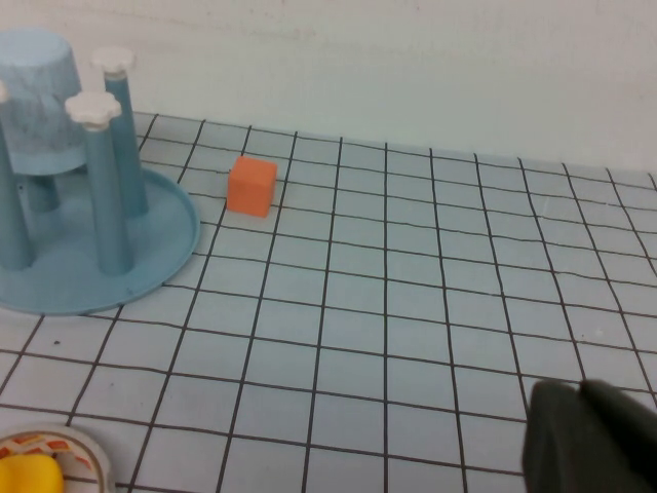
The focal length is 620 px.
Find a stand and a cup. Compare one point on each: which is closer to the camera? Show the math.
Stand: pixel (98, 269), depth ≈ 44.0 cm
Cup: pixel (40, 101), depth ≈ 38.8 cm
Depths: 38.8 < 44.0
Closer to the camera: cup
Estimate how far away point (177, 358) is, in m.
0.39
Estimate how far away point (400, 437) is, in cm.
37.3
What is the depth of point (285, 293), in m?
0.45
